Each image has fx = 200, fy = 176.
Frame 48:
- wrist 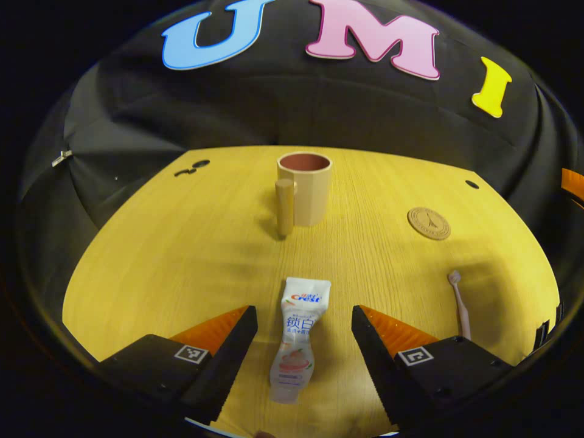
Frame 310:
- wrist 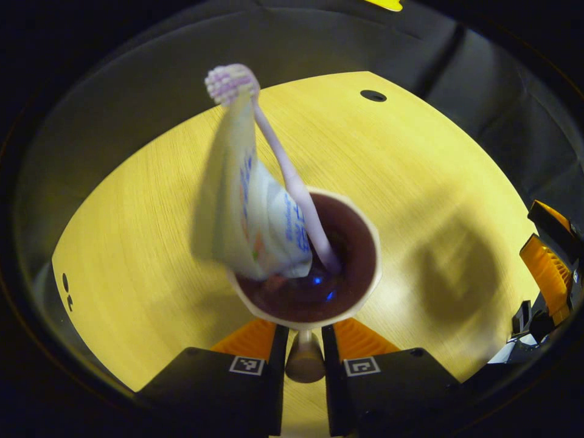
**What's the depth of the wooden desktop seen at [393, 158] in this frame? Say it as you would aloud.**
Nine inches.

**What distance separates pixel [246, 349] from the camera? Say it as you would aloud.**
Three inches.

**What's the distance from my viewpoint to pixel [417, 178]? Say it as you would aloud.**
Eight inches.

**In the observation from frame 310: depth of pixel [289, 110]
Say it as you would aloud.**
Eleven inches.

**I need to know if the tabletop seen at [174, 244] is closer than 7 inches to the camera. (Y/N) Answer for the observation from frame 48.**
N.

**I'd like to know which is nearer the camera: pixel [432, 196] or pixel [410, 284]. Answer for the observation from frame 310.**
Pixel [410, 284].

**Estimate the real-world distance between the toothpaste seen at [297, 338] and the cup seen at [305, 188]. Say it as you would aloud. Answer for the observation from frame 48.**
Seven inches.

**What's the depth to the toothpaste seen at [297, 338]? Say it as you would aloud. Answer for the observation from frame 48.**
Five inches.

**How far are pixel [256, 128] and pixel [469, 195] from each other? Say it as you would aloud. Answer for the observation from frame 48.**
Twenty-seven inches.

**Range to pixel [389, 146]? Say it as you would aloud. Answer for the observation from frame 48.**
Twenty-one inches.

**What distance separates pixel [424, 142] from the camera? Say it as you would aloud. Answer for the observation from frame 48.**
Nineteen inches.

